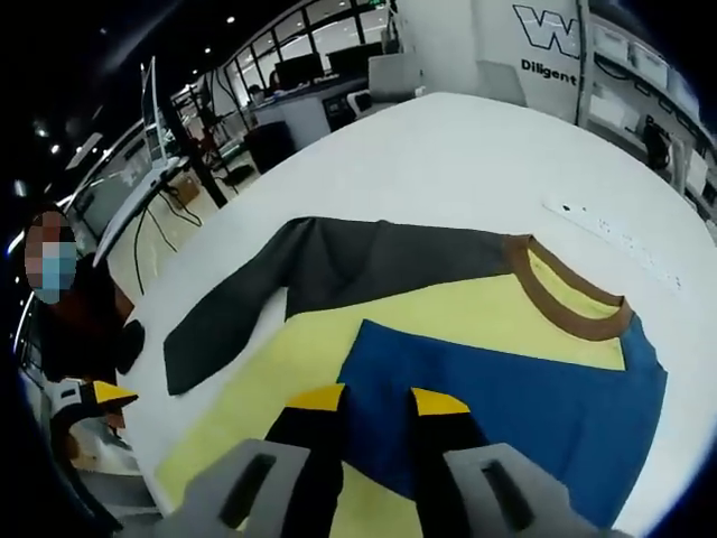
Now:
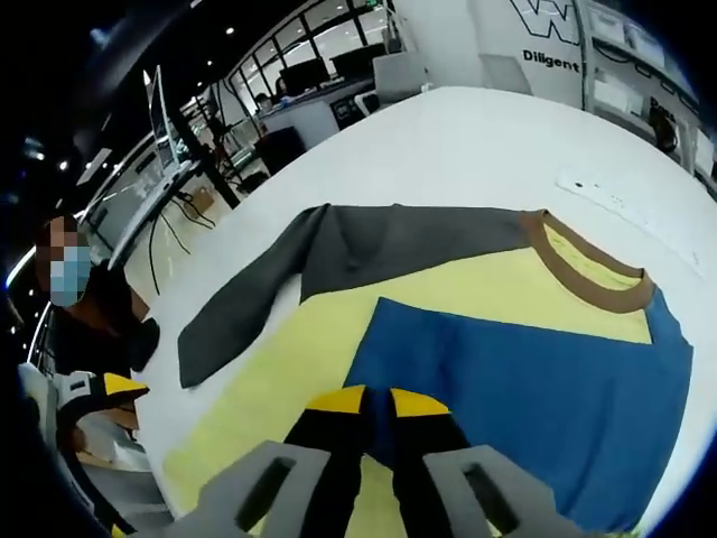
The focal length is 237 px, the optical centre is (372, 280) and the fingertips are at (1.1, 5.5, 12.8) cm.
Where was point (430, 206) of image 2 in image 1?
[417, 225]
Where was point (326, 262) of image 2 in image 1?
[312, 279]
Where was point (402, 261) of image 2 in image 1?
[387, 282]
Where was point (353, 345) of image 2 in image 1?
[336, 367]
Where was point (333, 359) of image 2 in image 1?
[317, 378]
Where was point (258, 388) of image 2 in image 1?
[244, 400]
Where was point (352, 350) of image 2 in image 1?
[335, 371]
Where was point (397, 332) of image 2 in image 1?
[380, 355]
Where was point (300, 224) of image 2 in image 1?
[287, 235]
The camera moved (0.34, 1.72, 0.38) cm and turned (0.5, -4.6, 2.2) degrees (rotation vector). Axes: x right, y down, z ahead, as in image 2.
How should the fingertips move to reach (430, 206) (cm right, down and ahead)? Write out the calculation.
Match in image 1: (417, 225)
Lens distortion: too large to triangulate
Depth by eye ≈ 21.4 cm
Right of the camera ≈ 5.6 cm
Down from the camera ≈ -7.1 cm
From the fingertips = (right, down, depth) - fingertips = (5.6, -7.1, 21.4) - (1.1, 5.5, 12.8) = (4.5, -12.6, 8.6) cm
Between the fingers? no
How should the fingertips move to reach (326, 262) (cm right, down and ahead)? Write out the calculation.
Match in image 1: (312, 279)
Lens distortion: small
Corrected for the turn = (312, 279) rotated by (-0.5, 4.6, -2.2) degrees = (332, 283)
Parallax in y = 283 - 262 = 21 px
Pixels from centre = 283 - 280 = 3 px
Depth = (focal length × move down - pixels from centre × move ahead) / parallax = (237 × 1.72 - 3 × 0.38) / 21 = (407.64 - 1.14) / 21 = 406.5 / 21 = 19.4 cm
Right of the camera = (x - centre x) × depth / focal length = (326 - 372) × 19.4 / 237 = -3.8 cm
Down from the camera = (y - centre y) × depth / focal length = (262 - 280) × 19.4 / 237 = -1.5 cm
From the fingertips = (right, down, depth) - fingertips = (-3.8, -1.5, 19.4) - (1.1, 5.5, 12.8) = (-4.9, -7.0, 6.6) cm
Between the fingers? no
